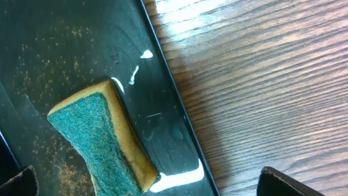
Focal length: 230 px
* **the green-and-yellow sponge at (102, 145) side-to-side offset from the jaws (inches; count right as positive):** -1.3
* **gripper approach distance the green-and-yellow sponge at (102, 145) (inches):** 2.8
